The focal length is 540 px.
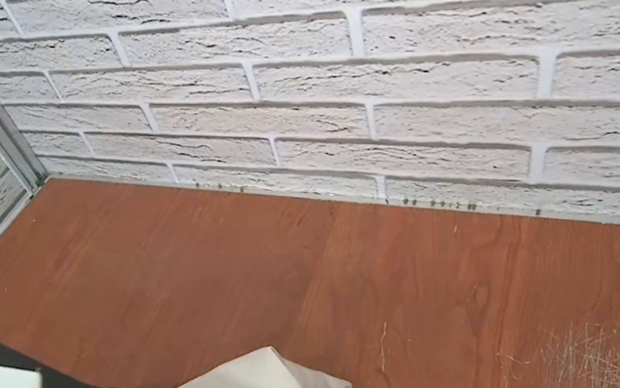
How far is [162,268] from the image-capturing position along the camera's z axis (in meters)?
0.67

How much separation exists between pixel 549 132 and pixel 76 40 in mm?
564

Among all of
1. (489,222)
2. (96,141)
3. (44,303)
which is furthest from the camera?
(96,141)

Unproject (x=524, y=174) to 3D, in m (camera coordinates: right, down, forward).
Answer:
(0.229, -0.016, 0.590)

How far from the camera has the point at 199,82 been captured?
0.68 meters

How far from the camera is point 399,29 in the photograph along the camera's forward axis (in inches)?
21.61

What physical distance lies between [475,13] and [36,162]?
2.361 feet

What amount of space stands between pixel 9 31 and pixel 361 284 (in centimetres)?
55.4

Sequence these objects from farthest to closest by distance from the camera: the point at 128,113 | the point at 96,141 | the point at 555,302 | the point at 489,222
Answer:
the point at 96,141 > the point at 128,113 > the point at 489,222 > the point at 555,302

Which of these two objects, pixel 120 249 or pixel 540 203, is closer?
pixel 540 203

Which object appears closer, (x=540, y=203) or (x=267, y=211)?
(x=540, y=203)

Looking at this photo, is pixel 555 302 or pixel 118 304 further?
pixel 118 304

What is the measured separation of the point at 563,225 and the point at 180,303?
0.43m

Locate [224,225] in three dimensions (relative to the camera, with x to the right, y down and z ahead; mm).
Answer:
(-114, 42, 705)

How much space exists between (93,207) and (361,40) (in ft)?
1.54

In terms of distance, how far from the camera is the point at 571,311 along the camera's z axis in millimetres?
497

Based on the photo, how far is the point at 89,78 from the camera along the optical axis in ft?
2.42

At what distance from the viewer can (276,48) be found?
1.997 ft

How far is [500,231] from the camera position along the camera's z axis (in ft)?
1.93

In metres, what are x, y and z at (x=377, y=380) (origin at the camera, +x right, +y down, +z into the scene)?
(0.063, 0.165, 0.487)

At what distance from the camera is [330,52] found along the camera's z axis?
59.0cm

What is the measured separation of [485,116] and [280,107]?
0.758 feet

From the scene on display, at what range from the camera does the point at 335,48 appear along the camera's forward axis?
58.5cm
